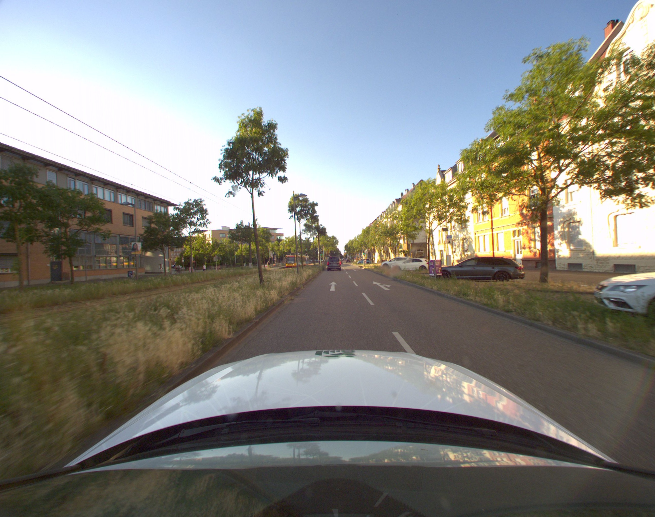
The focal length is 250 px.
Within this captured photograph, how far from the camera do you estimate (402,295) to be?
9875 mm

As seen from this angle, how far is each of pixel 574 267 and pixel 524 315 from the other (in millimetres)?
17931

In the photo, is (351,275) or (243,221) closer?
(351,275)

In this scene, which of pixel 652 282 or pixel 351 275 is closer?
pixel 652 282

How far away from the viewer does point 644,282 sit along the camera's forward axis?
4877 mm

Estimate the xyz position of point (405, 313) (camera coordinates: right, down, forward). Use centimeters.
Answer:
(201, 152, 670)

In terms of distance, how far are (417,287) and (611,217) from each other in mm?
13831

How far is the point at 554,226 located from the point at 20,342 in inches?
1077

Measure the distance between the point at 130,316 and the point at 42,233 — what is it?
2981 centimetres

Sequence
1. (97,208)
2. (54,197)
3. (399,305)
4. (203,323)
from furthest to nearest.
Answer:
(97,208), (54,197), (399,305), (203,323)

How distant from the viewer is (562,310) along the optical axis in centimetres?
516

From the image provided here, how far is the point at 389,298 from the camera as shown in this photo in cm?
941

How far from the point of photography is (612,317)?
15.2ft

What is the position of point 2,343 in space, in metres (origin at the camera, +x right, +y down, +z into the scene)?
(-4.16, 1.08, 3.09)

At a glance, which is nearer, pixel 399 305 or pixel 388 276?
pixel 399 305

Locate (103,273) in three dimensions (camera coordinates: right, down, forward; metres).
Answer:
(-32.07, 2.32, 34.33)

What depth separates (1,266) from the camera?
79.1 feet

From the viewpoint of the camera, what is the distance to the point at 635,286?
497 centimetres

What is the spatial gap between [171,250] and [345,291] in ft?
124

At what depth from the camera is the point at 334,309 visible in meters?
7.27

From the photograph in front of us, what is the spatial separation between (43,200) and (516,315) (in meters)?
19.3

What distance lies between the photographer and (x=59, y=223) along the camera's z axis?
22.9m

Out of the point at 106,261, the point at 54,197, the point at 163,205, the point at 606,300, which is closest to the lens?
the point at 606,300
